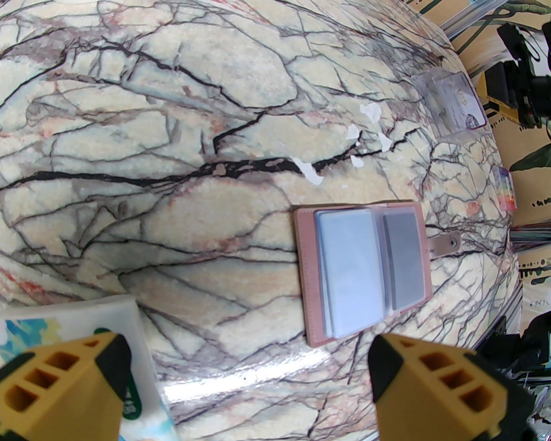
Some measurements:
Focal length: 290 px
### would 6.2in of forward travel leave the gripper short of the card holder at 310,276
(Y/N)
N.

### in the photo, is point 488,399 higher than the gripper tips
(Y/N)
N.

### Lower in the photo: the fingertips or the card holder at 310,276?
In the photo, the fingertips appear lower than the card holder at 310,276.

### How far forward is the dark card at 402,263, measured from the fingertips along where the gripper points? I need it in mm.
116mm ahead.

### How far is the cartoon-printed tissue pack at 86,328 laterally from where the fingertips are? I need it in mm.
Should be 63mm left.

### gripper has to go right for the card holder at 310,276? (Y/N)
Y.

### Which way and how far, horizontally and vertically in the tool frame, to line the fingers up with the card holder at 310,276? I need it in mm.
You'd move 52mm right and 48mm down.

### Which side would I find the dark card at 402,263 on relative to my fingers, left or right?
Right!

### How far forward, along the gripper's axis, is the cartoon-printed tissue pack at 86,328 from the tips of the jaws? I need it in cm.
The cartoon-printed tissue pack at 86,328: 0.7cm.

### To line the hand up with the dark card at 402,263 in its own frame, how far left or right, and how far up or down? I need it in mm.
The gripper should go 149mm right and 63mm down.

